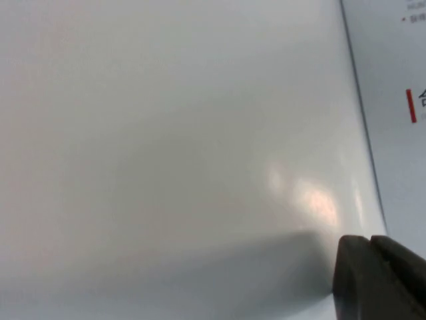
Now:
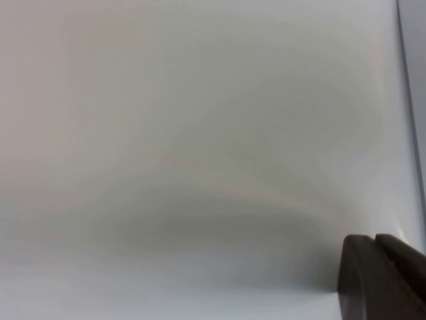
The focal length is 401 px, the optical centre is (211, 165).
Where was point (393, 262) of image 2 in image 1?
on the gripper
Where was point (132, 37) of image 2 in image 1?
out of view
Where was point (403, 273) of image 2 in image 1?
on the gripper
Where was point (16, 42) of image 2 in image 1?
out of view
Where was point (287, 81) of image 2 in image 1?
out of view
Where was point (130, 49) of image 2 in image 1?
out of view
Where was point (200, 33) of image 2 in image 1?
out of view
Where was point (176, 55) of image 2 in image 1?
out of view
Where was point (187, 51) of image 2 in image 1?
out of view
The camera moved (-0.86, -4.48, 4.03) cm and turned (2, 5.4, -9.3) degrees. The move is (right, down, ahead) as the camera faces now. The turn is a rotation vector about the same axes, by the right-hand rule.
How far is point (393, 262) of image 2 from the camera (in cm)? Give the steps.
In image 1: it moves with the camera, so can't triangulate
Estimated depth ~ 9.4 cm
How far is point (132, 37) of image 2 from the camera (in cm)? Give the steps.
In image 1: out of view, so can't triangulate
Estimated depth ~ 11.4 cm
